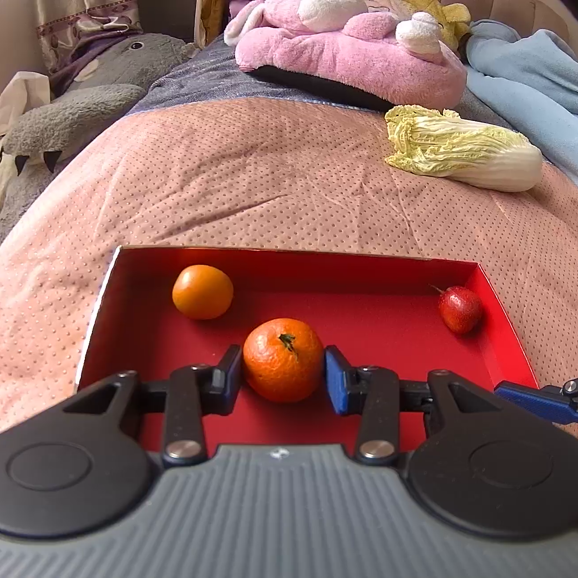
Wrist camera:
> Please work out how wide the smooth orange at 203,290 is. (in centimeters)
3.3 centimeters.
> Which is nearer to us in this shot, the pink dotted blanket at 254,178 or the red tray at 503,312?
The red tray.
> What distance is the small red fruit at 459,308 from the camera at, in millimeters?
190 millimeters.
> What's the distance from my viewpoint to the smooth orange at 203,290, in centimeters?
16.9 centimeters.
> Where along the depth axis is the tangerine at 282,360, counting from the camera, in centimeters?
13.3 centimeters.
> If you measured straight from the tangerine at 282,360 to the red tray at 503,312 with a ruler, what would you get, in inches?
5.9 inches.
